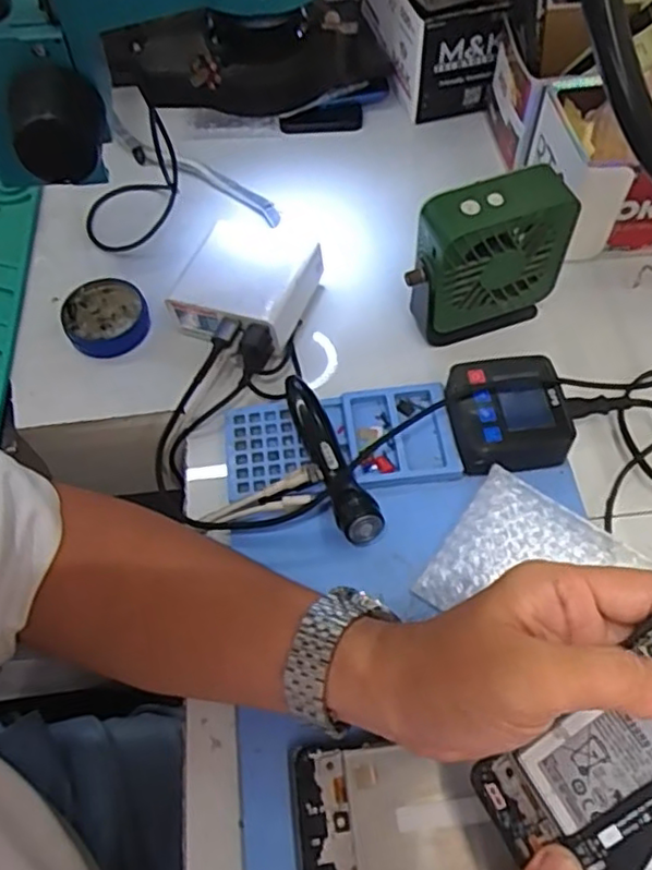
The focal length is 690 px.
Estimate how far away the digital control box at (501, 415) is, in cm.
44.7
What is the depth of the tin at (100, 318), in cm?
52.7
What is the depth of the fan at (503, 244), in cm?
47.5
